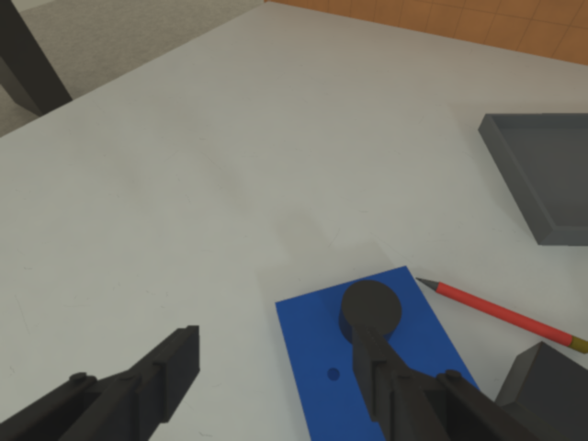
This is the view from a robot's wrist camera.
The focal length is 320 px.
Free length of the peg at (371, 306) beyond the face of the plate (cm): 2.5
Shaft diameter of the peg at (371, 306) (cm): 3.6
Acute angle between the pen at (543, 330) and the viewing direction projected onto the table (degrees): 59
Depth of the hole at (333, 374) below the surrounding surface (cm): 0.5
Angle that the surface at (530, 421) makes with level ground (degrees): 90
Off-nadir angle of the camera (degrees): 39
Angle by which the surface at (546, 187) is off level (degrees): 0
